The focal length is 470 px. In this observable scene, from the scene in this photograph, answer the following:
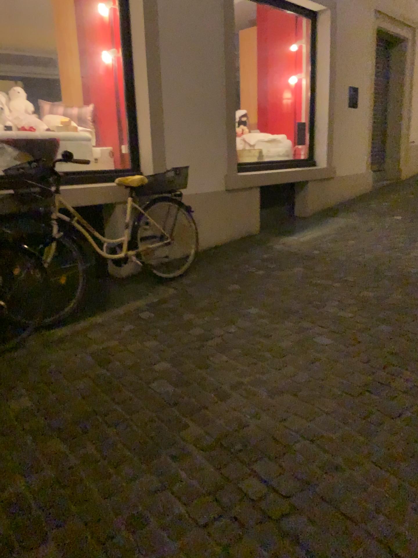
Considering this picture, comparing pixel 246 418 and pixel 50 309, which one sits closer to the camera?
pixel 246 418

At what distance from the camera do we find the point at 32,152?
336 cm

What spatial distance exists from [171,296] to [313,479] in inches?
80.4

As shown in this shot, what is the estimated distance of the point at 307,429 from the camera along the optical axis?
206cm

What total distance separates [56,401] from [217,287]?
1704 mm

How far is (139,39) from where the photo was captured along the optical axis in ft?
13.0

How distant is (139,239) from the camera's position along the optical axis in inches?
158

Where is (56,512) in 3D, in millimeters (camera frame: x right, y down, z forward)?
(-553, 873, 1700)

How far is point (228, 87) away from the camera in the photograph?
15.5ft

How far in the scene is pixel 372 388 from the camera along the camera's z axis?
2330mm

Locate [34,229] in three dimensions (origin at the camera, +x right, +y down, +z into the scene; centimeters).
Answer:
(-98, -25, 264)

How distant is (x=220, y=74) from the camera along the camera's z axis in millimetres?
4598

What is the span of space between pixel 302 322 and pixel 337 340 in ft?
1.00

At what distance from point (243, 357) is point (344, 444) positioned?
2.77ft

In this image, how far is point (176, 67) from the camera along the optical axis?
4195 millimetres

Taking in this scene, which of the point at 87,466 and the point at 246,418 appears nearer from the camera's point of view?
the point at 87,466

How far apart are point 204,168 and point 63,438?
10.5 ft

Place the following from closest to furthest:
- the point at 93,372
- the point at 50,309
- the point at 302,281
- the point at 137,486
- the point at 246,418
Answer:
1. the point at 137,486
2. the point at 246,418
3. the point at 93,372
4. the point at 50,309
5. the point at 302,281

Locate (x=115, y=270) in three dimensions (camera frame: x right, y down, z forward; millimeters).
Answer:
(-797, -22, 4004)

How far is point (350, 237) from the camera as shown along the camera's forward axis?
16.2 feet

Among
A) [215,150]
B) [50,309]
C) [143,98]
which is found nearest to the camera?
[50,309]

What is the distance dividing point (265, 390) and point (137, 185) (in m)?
2.23
